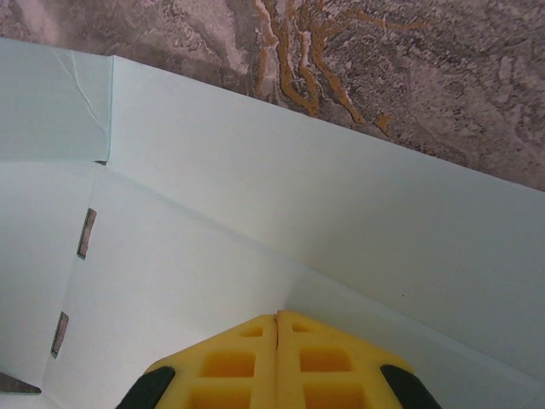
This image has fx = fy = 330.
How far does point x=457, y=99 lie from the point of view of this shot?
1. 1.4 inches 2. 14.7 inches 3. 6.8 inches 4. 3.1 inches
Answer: 4
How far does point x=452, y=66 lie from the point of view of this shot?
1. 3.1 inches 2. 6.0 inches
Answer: 1
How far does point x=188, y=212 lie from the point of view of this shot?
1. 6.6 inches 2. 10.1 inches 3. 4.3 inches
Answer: 3
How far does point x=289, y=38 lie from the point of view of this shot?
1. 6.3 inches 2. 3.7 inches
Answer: 2
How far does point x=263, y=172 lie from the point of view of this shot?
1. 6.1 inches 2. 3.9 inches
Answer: 2
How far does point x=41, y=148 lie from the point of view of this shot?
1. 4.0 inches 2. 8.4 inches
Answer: 1
